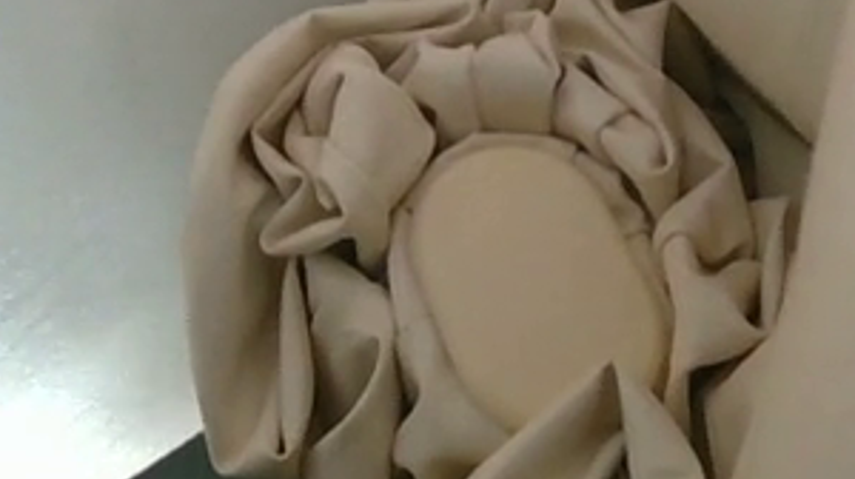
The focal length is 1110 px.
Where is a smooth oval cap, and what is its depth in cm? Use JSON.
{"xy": [537, 289], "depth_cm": 8.4}
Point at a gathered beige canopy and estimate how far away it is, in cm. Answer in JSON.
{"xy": [614, 243], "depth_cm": 8.6}
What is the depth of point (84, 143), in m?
0.117
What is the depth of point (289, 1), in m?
0.121
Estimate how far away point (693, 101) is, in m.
0.091
